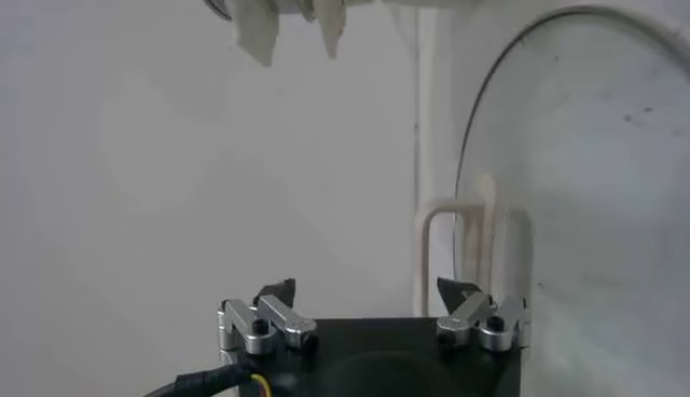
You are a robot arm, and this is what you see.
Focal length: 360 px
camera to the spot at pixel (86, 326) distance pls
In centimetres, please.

From the viewpoint of this photo, the spot at pixel (86, 326) is 65.3 centimetres away.

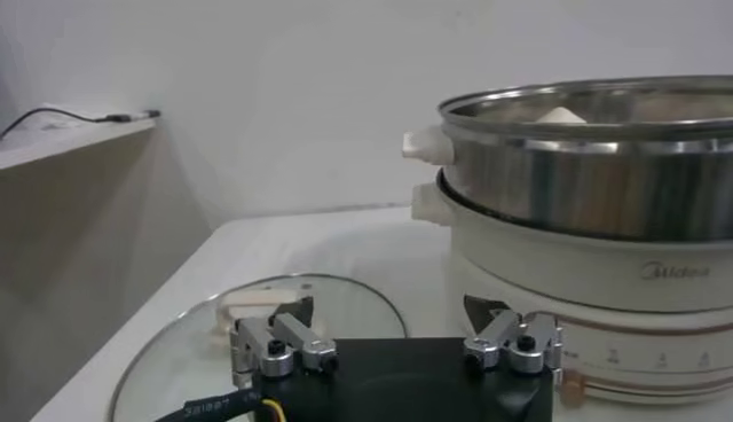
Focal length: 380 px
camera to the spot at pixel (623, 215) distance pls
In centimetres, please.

From the viewpoint of this photo, the spot at pixel (623, 215) is 22.8 centimetres away.

